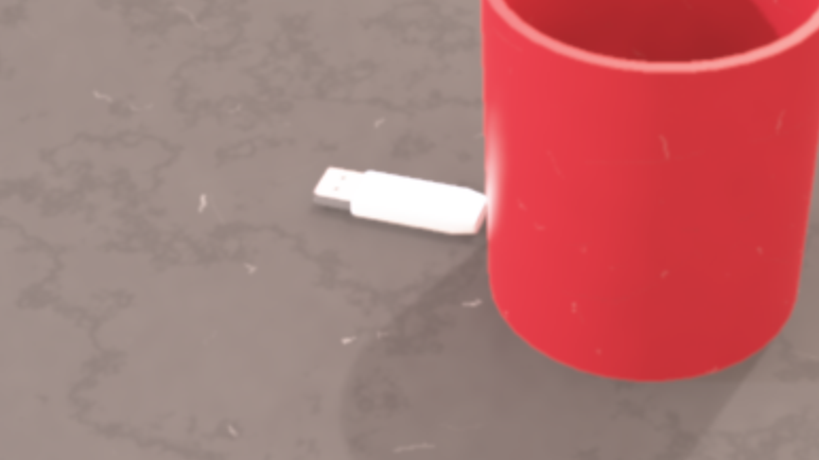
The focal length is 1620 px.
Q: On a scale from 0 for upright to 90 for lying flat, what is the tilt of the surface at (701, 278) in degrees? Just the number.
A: 0
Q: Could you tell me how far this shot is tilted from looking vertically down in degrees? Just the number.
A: 50
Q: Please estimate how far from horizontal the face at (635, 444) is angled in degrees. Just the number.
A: 0
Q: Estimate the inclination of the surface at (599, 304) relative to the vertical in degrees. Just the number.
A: 0
